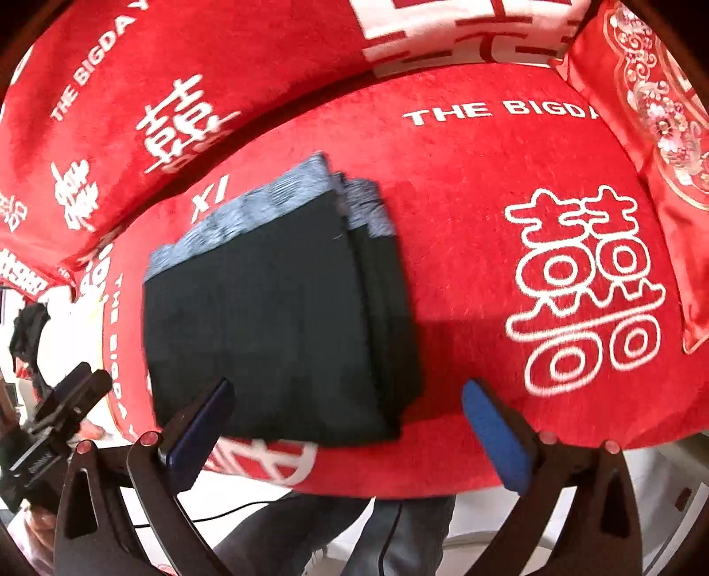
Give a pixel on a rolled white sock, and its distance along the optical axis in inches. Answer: no rolled white sock in view
